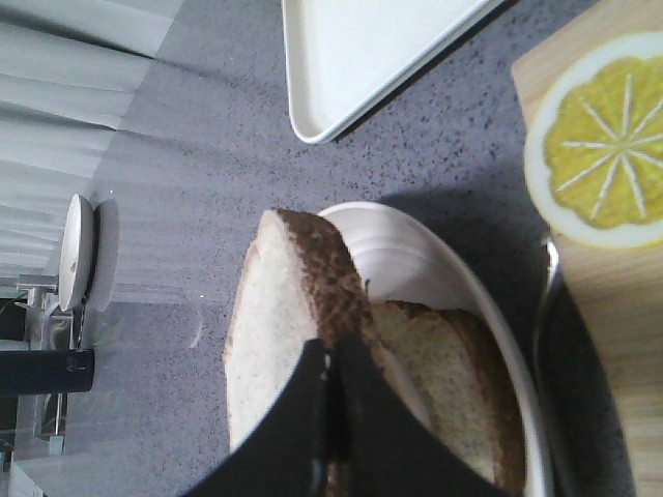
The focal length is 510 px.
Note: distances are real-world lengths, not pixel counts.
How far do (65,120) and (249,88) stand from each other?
572 millimetres

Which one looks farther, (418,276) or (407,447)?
(418,276)

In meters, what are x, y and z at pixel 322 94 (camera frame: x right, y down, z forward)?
(-0.003, -0.087, 0.311)

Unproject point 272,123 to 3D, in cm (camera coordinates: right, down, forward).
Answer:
(-4.0, -8.2, 37.3)

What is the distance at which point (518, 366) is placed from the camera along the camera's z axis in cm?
14.9

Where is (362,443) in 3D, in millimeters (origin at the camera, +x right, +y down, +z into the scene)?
(5, 29, 73)

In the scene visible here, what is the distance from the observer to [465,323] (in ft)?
0.590

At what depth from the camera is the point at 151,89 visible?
704 mm

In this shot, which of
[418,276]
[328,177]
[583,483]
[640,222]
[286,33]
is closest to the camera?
[640,222]

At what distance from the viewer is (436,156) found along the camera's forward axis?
0.747 ft

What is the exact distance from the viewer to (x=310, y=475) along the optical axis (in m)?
0.065

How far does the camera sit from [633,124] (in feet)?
0.450

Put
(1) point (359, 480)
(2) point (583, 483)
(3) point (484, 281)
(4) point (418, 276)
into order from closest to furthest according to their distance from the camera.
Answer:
(1) point (359, 480) < (2) point (583, 483) < (3) point (484, 281) < (4) point (418, 276)

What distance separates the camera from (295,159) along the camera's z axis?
1.106ft

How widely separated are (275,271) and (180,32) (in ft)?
1.757

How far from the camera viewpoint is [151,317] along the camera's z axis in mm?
581

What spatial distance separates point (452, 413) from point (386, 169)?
12.4cm

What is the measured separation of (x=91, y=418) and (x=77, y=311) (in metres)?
0.295

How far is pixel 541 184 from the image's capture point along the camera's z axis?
0.158m

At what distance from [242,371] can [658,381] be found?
0.437 feet

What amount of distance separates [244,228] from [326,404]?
1.038 feet

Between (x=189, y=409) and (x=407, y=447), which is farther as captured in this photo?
(x=189, y=409)

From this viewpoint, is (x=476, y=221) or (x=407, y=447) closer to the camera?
(x=407, y=447)
